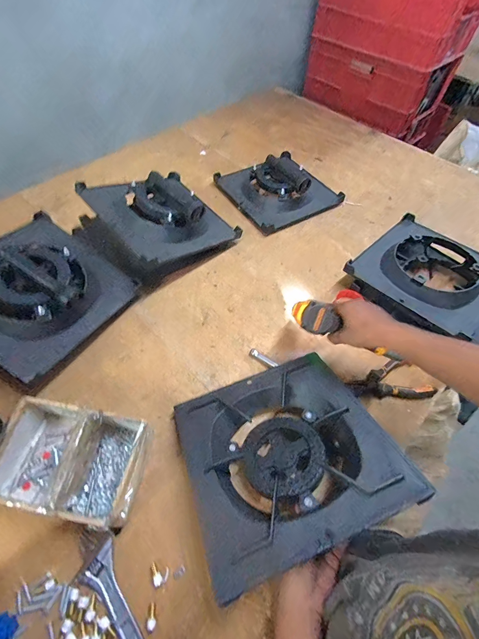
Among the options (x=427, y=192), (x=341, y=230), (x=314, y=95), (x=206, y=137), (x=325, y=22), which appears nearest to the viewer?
(x=341, y=230)

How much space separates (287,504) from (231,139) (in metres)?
1.155

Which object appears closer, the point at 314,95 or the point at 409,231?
the point at 409,231

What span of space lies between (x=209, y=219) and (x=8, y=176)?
0.613m

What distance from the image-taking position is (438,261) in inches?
31.22

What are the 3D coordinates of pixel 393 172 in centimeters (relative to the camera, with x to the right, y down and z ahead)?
(53.0, -50.7, 105.9)

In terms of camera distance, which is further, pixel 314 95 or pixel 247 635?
pixel 314 95

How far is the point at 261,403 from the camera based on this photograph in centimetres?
56.5

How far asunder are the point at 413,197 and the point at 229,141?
2.189ft

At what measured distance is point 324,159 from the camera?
1.103m

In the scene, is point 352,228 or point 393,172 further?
point 393,172

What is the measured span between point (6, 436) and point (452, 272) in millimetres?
1014

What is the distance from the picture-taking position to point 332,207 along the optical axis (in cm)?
94.3

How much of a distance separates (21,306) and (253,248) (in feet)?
1.784

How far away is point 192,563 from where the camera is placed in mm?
463

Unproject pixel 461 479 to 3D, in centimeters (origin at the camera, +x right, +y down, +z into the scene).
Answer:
(94.1, 68.0, 130.6)

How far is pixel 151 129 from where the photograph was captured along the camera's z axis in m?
1.117

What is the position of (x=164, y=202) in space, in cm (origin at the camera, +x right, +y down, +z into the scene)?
(-17.6, -27.4, 72.3)

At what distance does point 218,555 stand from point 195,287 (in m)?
0.541

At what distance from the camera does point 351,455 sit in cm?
45.9

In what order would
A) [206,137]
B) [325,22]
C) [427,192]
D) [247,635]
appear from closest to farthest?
[247,635] < [427,192] < [206,137] < [325,22]

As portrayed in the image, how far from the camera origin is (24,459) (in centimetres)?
53.2

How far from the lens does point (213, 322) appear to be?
2.311ft
